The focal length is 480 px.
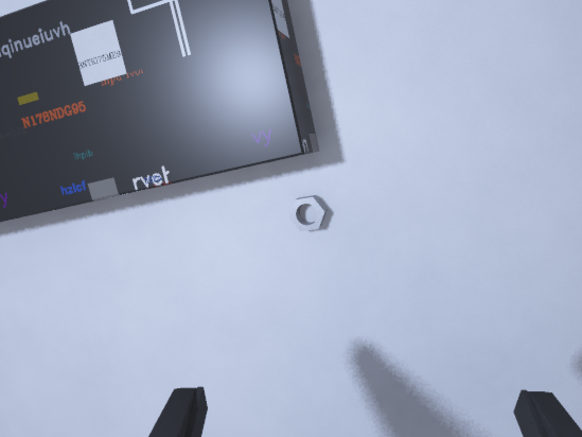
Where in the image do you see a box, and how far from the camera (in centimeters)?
[131, 90], 17.3 centimeters

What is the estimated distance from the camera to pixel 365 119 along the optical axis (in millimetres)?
182

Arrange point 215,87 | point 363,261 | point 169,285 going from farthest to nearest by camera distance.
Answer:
point 169,285, point 363,261, point 215,87

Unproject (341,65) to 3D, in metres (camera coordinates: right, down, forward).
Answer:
(0.019, -0.058, 0.181)

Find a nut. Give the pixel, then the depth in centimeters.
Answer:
[300,221], 19.1 centimeters

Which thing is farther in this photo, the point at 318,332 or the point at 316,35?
the point at 318,332

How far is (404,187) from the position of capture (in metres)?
0.183

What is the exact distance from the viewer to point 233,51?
16.2 centimetres

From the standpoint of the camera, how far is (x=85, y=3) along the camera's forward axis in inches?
6.77

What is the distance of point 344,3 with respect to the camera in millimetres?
177

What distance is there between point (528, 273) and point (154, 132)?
0.487 ft

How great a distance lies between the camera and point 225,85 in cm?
16.4

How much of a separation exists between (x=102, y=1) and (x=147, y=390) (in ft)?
0.554

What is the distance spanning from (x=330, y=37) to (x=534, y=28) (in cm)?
7.2

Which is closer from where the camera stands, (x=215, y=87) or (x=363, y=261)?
(x=215, y=87)

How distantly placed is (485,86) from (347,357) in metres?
0.120

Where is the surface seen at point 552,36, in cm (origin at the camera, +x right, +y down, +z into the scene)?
(9.0, -6.2, 16.2)

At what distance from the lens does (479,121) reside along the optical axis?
172 millimetres

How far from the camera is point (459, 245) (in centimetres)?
18.2
